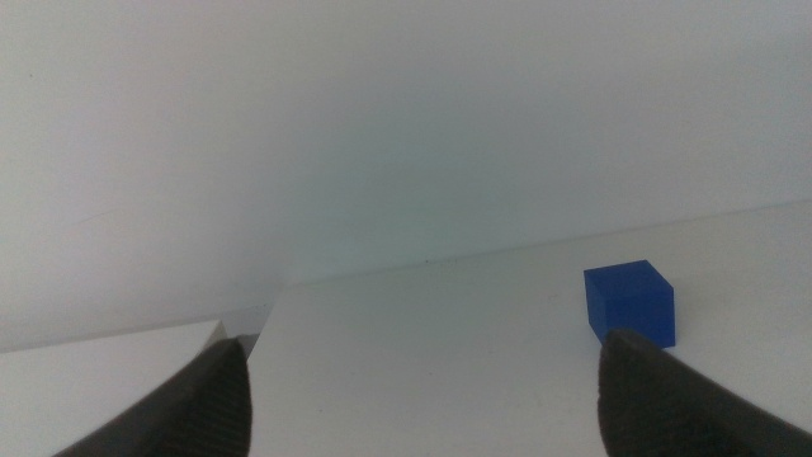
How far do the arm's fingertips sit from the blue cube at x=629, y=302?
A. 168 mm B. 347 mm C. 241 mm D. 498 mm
B. 347 mm
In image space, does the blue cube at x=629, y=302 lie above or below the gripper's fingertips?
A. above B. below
A. above
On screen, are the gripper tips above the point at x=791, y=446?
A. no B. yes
B. yes
